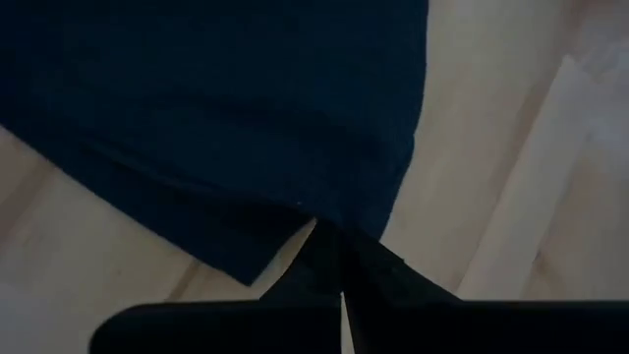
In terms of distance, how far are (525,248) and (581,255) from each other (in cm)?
6.1

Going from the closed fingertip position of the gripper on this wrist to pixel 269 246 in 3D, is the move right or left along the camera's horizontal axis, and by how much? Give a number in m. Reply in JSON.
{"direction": "left", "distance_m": 0.033}

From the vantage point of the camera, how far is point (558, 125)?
23.8cm

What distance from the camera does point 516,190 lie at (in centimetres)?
22.0

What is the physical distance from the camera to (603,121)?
0.837 feet

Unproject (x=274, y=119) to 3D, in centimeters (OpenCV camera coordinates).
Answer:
(-2.0, -2.9, 15.2)

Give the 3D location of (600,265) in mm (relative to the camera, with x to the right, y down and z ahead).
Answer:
(224, 68, 248)

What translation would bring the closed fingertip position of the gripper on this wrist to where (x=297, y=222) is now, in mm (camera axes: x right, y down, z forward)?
(-20, 2, 46)

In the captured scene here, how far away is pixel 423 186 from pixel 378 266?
13.3 cm

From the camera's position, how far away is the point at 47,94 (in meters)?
0.13

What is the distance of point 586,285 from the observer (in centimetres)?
24.1

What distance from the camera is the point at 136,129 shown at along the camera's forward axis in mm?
136

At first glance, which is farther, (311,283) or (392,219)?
(392,219)

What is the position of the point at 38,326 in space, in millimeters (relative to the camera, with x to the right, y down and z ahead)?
(-111, 59, 126)

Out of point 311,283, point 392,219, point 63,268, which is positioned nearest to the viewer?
point 311,283

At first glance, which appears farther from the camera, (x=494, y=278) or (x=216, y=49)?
(x=494, y=278)

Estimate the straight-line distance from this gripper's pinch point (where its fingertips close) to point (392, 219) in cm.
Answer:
8.2

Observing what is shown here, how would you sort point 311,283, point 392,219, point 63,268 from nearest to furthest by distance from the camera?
point 311,283
point 63,268
point 392,219

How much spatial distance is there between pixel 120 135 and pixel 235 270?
0.256ft

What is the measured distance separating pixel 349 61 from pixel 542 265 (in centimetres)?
19.9

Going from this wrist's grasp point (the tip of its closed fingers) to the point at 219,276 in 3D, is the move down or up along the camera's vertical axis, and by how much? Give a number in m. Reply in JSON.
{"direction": "down", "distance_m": 0.027}

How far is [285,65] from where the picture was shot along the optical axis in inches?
6.04

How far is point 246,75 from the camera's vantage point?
0.15 metres

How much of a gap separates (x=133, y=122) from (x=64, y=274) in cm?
6.9

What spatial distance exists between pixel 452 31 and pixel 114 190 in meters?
0.21

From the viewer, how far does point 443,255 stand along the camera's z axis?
0.643 ft

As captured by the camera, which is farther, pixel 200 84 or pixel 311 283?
pixel 200 84
